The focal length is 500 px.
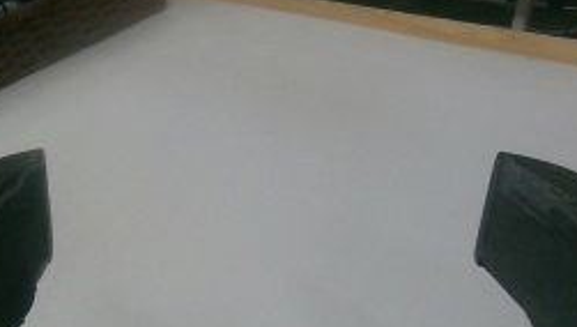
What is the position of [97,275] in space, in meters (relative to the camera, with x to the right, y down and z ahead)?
(-0.098, 0.057, 0.246)

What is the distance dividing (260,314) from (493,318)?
0.097 m

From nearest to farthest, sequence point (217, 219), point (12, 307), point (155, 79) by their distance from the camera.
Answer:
point (12, 307) → point (217, 219) → point (155, 79)

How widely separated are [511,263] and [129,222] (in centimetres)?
22.6

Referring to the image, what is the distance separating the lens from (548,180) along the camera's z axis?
0.084 metres

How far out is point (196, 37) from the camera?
48.0 centimetres

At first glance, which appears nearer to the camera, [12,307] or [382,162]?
[12,307]

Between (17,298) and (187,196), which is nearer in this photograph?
(17,298)

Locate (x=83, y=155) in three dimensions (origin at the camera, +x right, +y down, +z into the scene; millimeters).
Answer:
(-141, -5, 329)

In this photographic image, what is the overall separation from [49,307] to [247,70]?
25.4cm

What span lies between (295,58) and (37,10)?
23.1cm

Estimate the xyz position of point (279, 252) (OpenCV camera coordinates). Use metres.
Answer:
(-0.006, 0.045, 0.258)

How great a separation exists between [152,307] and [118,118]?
0.593ft

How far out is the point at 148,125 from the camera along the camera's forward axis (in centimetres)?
35.7

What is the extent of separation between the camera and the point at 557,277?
82 mm

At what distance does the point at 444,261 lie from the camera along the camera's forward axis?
25.1cm

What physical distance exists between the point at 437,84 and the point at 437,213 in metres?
0.146

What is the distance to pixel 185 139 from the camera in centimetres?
34.1

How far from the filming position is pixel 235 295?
0.237 meters

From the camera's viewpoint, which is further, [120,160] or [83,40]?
[83,40]

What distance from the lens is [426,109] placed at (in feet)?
1.194

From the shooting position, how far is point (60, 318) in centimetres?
22.5

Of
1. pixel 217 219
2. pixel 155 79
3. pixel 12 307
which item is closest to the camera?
pixel 12 307
